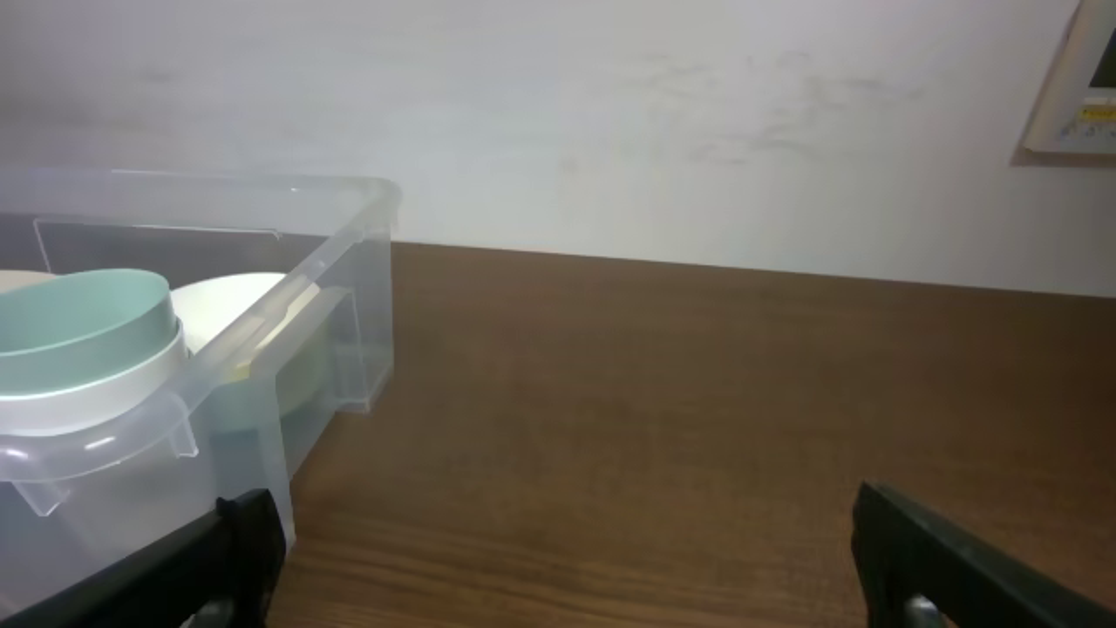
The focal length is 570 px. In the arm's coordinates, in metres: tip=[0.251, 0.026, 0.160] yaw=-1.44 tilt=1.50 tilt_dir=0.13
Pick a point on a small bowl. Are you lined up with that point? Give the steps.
Small bowl: at (72, 346)
Going straight down, the gripper lands: below the picture
Offset right in the picture ~ -0.189 m
Offset up in the picture ~ 0.120 m
Picture right, in the arm's axes = (cos(yaw), sin(yaw)) = (cos(-1.44), sin(-1.44)) = (0.130, -0.991)
Picture up, in the arm's axes = (-sin(yaw), cos(yaw)) = (0.991, 0.130)
Move = offset right * picture right + offset up * picture up = -0.189 * (0.130, -0.991) + 0.120 * (0.991, 0.130) = (0.094, 0.203) m
Target = tip + move = (0.251, 0.026) + (0.094, 0.203) = (0.345, 0.229) m
Distance to move = sqrt(0.094**2 + 0.203**2) = 0.224 m
Lined up (within 0.02 m)? 0.224 >= 0.02, so no
